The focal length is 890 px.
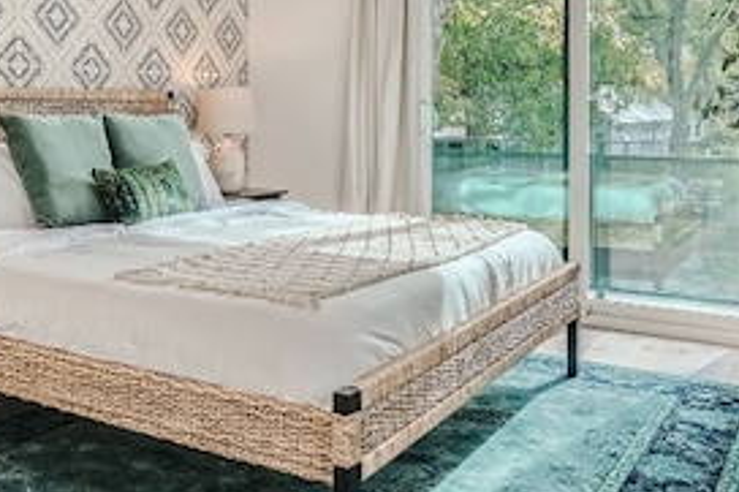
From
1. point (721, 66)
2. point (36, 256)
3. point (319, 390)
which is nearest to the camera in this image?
point (319, 390)

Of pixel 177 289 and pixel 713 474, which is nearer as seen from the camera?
pixel 177 289

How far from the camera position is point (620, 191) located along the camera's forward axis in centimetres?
508

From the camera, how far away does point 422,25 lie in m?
5.31

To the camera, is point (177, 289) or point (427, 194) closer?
point (177, 289)

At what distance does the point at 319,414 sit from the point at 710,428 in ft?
6.20

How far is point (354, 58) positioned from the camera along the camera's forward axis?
541 cm

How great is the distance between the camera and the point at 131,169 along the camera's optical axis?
3.76m

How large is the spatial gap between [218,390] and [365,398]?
0.40 m

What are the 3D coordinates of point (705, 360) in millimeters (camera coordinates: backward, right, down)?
(-4537, 1510, 500)

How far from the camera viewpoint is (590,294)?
5.22 meters

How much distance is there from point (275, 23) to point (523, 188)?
191 centimetres

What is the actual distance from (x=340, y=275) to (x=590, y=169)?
2818 mm

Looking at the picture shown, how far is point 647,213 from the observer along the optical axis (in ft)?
16.6

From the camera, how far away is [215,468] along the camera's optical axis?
115 inches

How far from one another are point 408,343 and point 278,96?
11.7 feet

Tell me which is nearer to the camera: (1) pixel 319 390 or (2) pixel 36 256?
(1) pixel 319 390

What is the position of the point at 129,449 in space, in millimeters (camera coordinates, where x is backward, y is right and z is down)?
(-3029, -817, 685)

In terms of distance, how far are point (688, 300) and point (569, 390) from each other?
1.39m

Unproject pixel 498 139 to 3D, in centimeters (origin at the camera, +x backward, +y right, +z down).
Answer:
(-532, 72, -63)

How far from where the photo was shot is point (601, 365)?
14.3 ft

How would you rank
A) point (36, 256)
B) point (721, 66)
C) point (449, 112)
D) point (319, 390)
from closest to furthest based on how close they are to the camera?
point (319, 390), point (36, 256), point (721, 66), point (449, 112)

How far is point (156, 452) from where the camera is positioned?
3.02m
